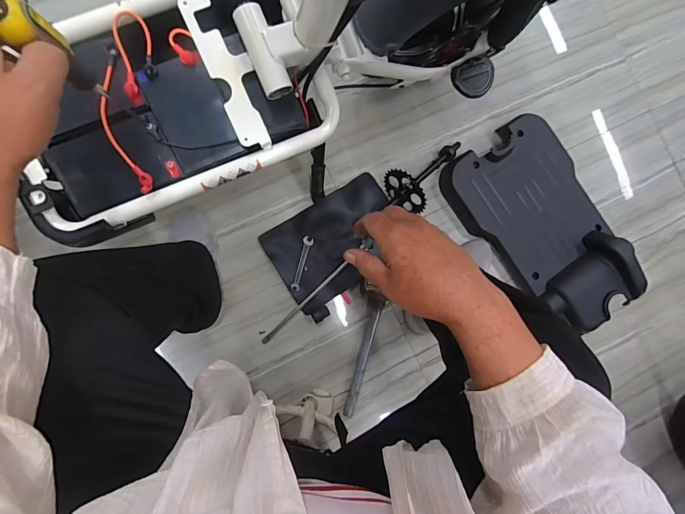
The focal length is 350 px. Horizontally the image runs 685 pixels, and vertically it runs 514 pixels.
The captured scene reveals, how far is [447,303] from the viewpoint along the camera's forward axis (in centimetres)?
27.0

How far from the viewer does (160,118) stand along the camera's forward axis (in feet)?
1.65

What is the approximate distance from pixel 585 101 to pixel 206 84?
88.7cm

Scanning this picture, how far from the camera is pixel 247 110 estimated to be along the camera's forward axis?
1.658ft

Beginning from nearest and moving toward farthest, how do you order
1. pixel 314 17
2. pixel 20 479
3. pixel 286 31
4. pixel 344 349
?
pixel 20 479 → pixel 314 17 → pixel 286 31 → pixel 344 349

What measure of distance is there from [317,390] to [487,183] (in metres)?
0.58

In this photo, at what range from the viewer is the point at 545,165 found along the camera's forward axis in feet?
2.63

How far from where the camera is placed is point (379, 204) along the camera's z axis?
2.542 feet

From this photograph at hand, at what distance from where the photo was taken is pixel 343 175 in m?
0.79

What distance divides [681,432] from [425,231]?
3.390 feet

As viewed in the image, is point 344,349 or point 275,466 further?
point 344,349

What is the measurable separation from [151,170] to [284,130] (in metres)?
0.20

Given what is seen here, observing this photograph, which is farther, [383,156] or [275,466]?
[383,156]

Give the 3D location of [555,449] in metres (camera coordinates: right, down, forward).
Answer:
(0.154, 0.139, 0.255)

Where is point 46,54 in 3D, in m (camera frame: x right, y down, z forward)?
(-0.201, -0.138, 0.240)

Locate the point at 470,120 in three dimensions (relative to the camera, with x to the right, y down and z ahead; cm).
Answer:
(30.3, -32.2, 83.6)

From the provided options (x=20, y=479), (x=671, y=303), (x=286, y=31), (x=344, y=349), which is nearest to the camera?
(x=20, y=479)

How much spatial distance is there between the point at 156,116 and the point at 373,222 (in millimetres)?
374

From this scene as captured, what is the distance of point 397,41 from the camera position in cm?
53.0

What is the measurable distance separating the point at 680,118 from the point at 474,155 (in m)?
0.59

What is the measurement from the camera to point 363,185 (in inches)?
31.07

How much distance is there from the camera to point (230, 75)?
1.627 feet

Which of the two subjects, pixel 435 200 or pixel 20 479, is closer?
pixel 20 479
